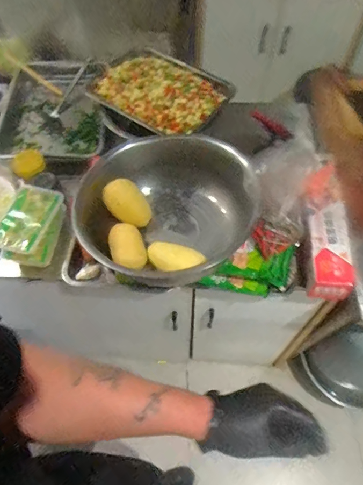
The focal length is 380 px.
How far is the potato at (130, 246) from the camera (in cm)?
76.5
